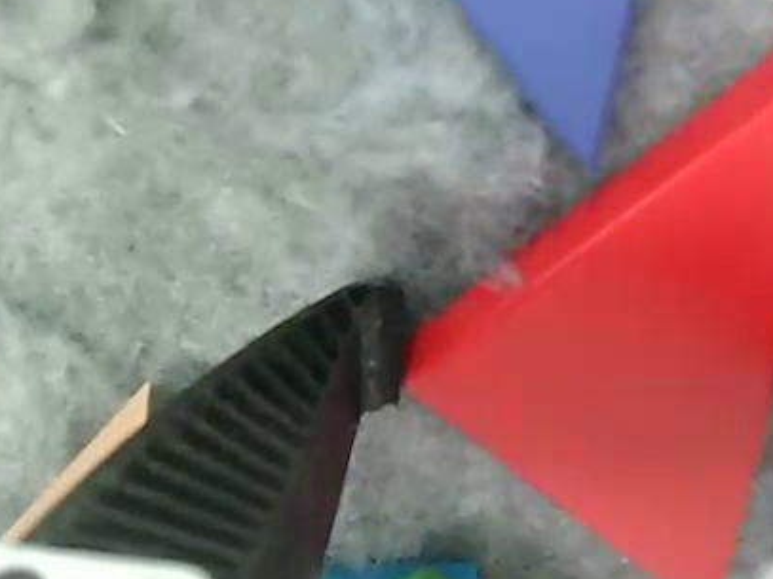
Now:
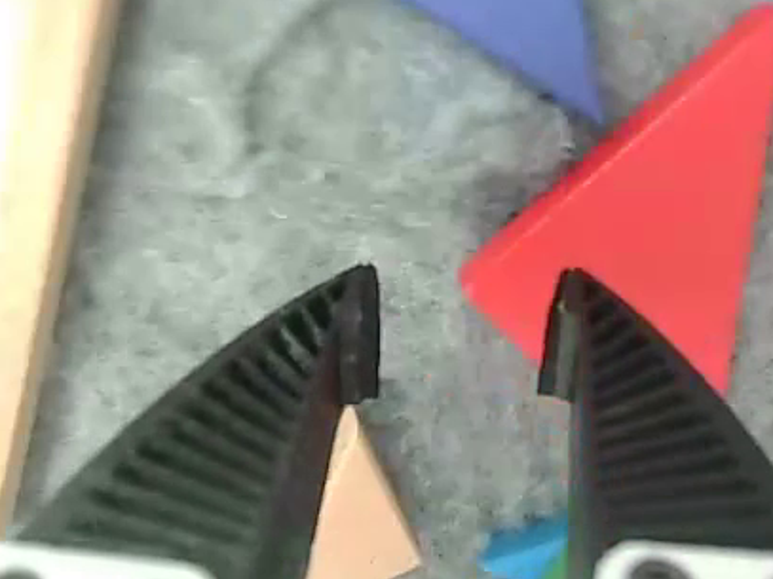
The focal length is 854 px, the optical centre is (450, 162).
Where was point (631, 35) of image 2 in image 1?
[675, 61]
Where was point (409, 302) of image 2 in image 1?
[264, 286]
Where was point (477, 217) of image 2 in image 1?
[385, 219]
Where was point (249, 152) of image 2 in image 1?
[93, 36]
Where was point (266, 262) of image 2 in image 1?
[84, 181]
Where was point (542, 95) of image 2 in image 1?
[523, 105]
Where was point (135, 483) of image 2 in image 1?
on the gripper
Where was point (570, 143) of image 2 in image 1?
[540, 179]
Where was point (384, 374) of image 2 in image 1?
[205, 359]
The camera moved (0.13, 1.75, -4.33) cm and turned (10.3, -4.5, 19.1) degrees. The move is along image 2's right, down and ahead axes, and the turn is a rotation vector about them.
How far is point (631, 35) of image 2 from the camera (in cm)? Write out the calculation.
Match in image 1: (675, 61)
Lens distortion: small
Corrected for the turn = (675, 61) rotated by (-10.3, 4.5, -19.1) degrees = (723, 132)
Shift in y = 132 - 35 = 97 px
Pixels from centre = 132 - 162 = -30 px
Depth = (focal length × move down - pixels from centre × move ahead) / shift = (854 × 1.75 - (-30) × (-4.33)) / 97 = (1494.5 - 129.9) / 97 = 1364.6 / 97 = 14.1 cm
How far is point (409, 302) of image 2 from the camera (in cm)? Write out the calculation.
Match in image 1: (264, 286)
Lens distortion: small
Corrected for the turn = (264, 286) rotated by (-10.3, 4.5, -19.1) degrees = (403, 489)
Shift in y = 489 - 302 = 187 px
Pixels from centre = 489 - 162 = 327 px
Depth = (focal length × move down - pixels from centre × move ahead) / shift = (854 × 1.75 - 327 × (-4.33)) / 187 = (1494.5 - (-1415.91)) / 187 = 2910.41 / 187 = 15.6 cm
